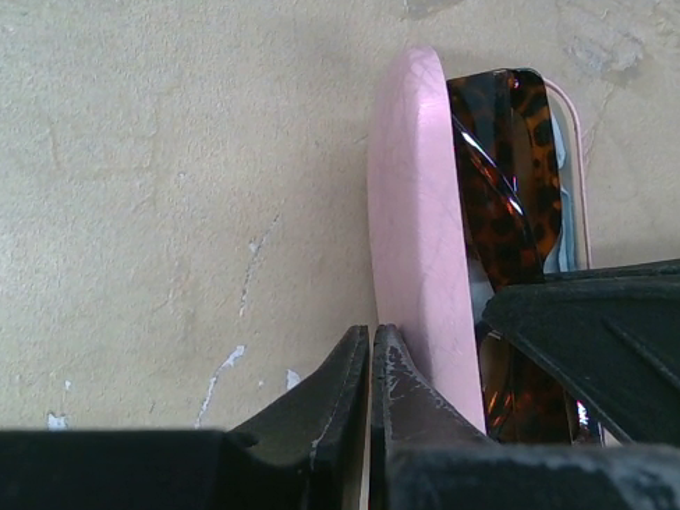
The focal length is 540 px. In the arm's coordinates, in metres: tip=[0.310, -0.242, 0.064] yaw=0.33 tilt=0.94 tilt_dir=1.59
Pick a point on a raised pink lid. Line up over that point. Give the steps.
Raised pink lid: pixel (418, 227)
Where the gripper would land: (324, 320)
Gap right in the image ≈ 0.006 m
Gap up in the image ≈ 0.029 m
Image right, in the arm's axes = (cos(yaw), sin(yaw)) = (cos(0.33), sin(0.33)) = (0.946, 0.324)
Image up, in the arm's axes = (-sin(yaw), cos(yaw)) = (-0.324, 0.946)
Move = gap right × image right + gap up × image up = 0.006 × (0.946, 0.324) + 0.029 × (-0.324, 0.946) = (-0.004, 0.029) m
Target = tip + move = (0.310, -0.242) + (-0.004, 0.029) = (0.306, -0.213) m
Distance to move = √((-0.004)² + 0.029²) = 0.029 m
Already lined up (within 0.02 m)? 0.029 ≥ 0.02, so no
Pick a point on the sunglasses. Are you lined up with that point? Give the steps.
Sunglasses: pixel (509, 172)
Where the gripper would land: (324, 320)
Gap right in the image ≈ 0.044 m
Gap up in the image ≈ 0.048 m
Image right, in the arm's axes = (cos(yaw), sin(yaw)) = (cos(0.33), sin(0.33)) = (0.946, 0.324)
Image up, in the arm's axes = (-sin(yaw), cos(yaw)) = (-0.324, 0.946)
Move = gap right × image right + gap up × image up = 0.044 × (0.946, 0.324) + 0.048 × (-0.324, 0.946) = (0.026, 0.060) m
Target = tip + move = (0.310, -0.242) + (0.026, 0.060) = (0.336, -0.182) m
Distance to move = √(0.026² + 0.060²) = 0.065 m
Lined up (within 0.02 m)? 0.065 ≥ 0.02, so no
